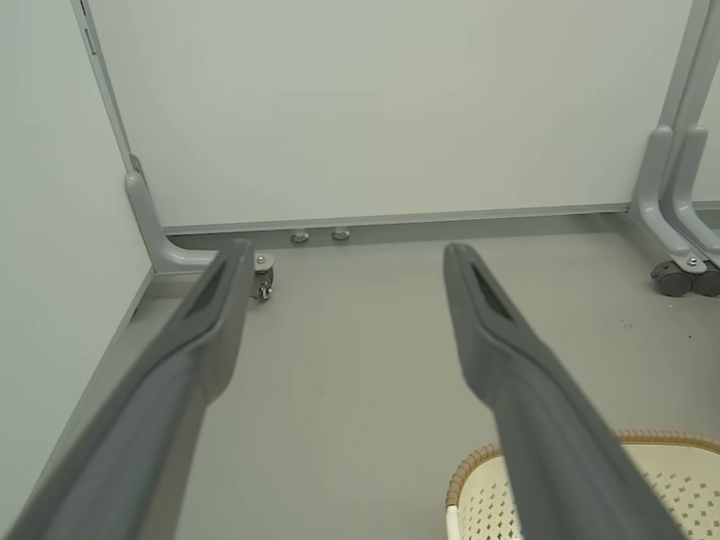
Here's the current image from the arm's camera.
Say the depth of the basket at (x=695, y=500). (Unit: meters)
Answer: 0.487 m
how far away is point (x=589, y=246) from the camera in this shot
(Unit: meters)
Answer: 0.962 m
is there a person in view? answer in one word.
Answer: no
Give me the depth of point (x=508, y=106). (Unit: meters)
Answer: 0.814 m
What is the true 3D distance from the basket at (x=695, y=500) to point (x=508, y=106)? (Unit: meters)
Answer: 0.609 m
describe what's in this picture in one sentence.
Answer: two grey gripper fingers reach out over a plain grey floor, with a cream perforated basket with a tan wrapped rim at the bottom right and white panels on grey wheeled stands behind.
